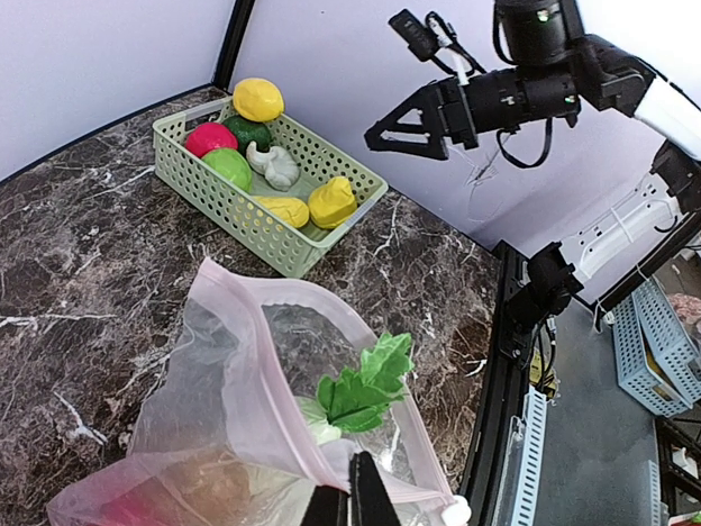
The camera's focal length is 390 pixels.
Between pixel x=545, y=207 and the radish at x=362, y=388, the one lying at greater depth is pixel x=545, y=207.
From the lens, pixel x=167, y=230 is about 45.0cm away.
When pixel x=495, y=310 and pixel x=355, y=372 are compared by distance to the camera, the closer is pixel x=355, y=372.
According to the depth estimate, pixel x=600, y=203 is 65.2cm from the camera.
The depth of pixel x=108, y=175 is 46.2cm.
